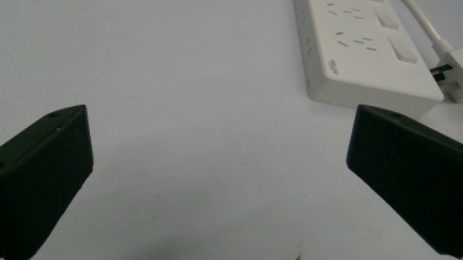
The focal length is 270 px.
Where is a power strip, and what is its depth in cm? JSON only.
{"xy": [366, 68], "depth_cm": 19.3}
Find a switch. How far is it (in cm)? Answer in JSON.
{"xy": [405, 56], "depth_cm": 20.4}
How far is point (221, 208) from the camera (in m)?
0.142
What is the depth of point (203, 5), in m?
0.255
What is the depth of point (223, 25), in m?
0.241
